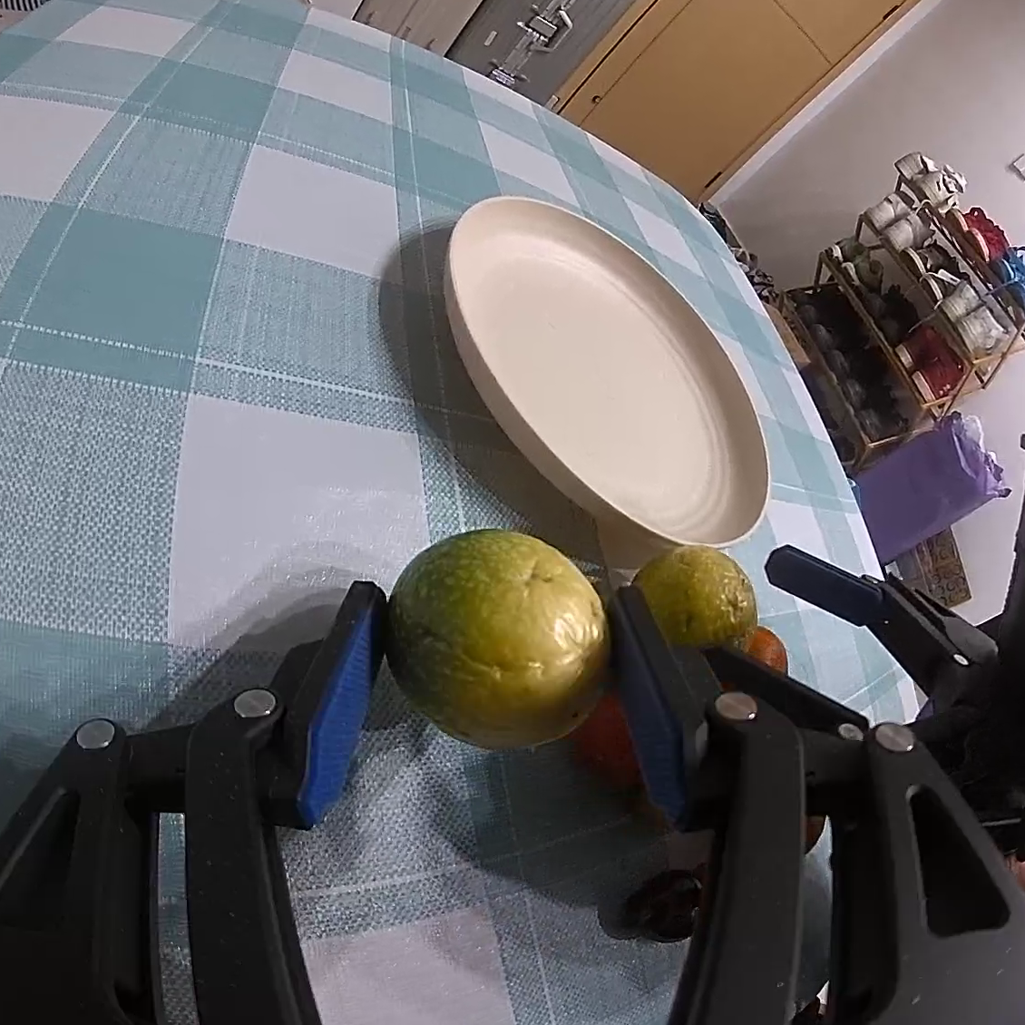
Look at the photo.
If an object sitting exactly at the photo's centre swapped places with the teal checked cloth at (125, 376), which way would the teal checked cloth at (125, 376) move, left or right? right
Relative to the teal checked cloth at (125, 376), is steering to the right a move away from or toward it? away from
